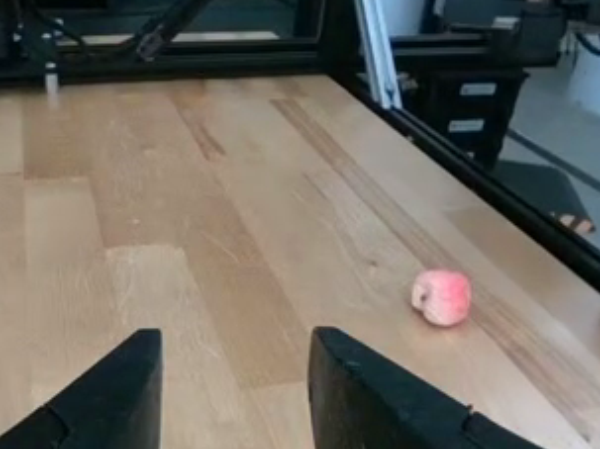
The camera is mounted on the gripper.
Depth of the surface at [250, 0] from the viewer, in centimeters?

72.9 cm

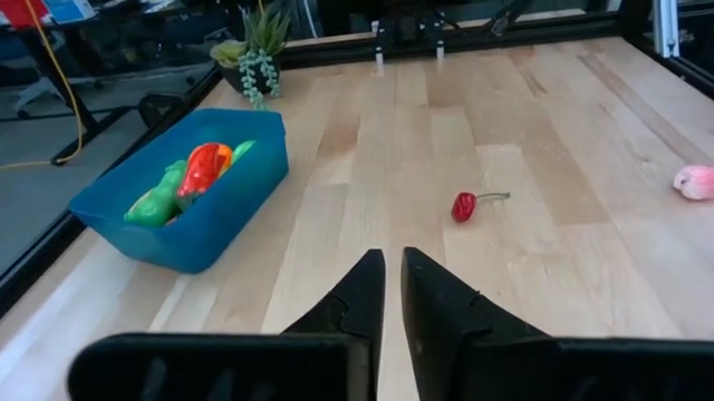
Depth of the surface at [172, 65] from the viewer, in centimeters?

328.4 cm

